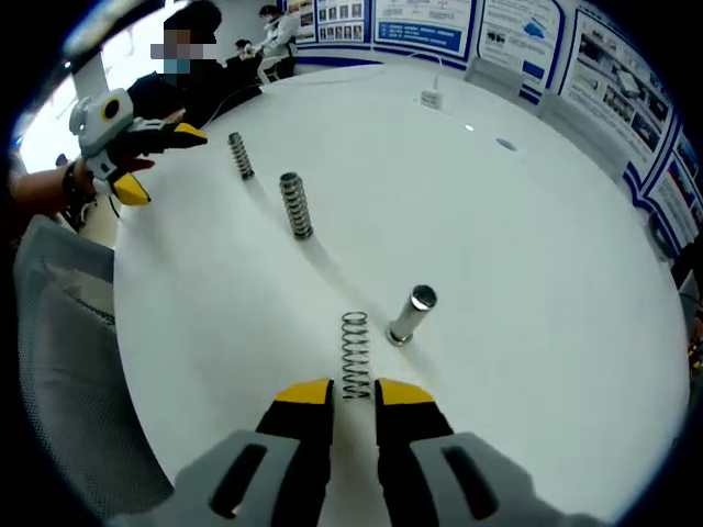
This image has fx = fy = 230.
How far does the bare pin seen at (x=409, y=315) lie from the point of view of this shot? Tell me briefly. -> Around 9.8 cm.
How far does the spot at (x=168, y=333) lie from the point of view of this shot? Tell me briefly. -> Around 13.3 cm.
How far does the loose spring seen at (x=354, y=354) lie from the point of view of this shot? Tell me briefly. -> Around 13.3 cm.
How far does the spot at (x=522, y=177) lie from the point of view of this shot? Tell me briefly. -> Around 24.3 cm.
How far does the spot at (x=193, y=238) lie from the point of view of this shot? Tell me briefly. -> Around 18.1 cm.
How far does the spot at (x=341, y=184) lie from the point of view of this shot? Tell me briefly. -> Around 21.2 cm.
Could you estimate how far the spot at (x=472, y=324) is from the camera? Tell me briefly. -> I'd say 14.2 cm.
